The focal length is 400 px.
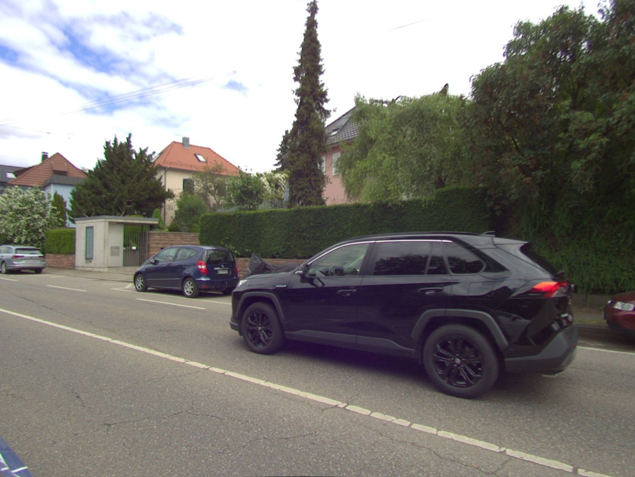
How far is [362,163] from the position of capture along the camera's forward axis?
14.0 metres

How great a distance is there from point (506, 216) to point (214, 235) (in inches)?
430

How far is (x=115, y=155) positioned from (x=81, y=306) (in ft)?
79.7

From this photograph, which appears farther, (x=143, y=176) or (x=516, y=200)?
(x=143, y=176)

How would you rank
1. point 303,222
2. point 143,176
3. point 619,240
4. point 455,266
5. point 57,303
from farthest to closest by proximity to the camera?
point 143,176 > point 303,222 > point 57,303 > point 619,240 > point 455,266

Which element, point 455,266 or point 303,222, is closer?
point 455,266

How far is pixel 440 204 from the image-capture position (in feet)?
37.1

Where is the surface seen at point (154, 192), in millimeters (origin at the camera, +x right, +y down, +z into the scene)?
(-13279, -3657, 31655)

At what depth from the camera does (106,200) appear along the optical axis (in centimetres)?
2897

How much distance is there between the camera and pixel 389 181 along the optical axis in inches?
472

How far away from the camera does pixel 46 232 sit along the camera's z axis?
25.1 meters

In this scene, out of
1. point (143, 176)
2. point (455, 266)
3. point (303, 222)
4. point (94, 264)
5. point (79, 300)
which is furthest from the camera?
point (143, 176)

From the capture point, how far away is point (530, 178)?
881cm

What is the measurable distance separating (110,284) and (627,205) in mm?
17598

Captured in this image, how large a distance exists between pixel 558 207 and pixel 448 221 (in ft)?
8.47

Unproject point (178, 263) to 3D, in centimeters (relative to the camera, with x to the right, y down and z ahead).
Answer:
(-431, 75, 1211)

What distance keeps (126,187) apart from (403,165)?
961 inches

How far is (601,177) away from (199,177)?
1329 inches

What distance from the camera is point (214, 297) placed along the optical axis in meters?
12.3

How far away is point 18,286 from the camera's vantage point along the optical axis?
14.6 m

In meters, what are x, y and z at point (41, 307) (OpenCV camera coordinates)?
(-6.67, 1.62, 9.28)

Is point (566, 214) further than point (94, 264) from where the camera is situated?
No

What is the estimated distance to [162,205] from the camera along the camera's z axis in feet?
108
